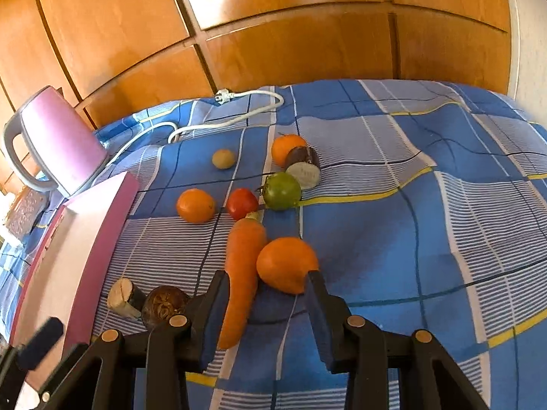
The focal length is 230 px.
With two side-by-side cameras at this spot, which would have the smaller pixel offset between views: the carrot or the yellowish fruit @ (x=223, y=158)?
A) the yellowish fruit
B) the carrot
A
Cutting away the image from the bottom up, is the carrot gone before the yellowish fruit @ (x=223, y=158)?
A) yes
B) no
A
Suppose the lens is sharp at the distance of the carrot. Is the yellowish fruit @ (x=223, y=158) blurry from being behind the focus or in front of the focus?
A) in front of the focus
B) behind the focus
B
With x increasing to the right across the image, is the x-coordinate of the large orange @ (x=196, y=206) greater than that of the green tomato @ (x=280, y=189)?
A) no
B) yes
A
For the large orange @ (x=196, y=206) to have a larger x coordinate than the green tomato @ (x=280, y=189), which way must the x-axis increase across the image: right or left?
A) left
B) right
A
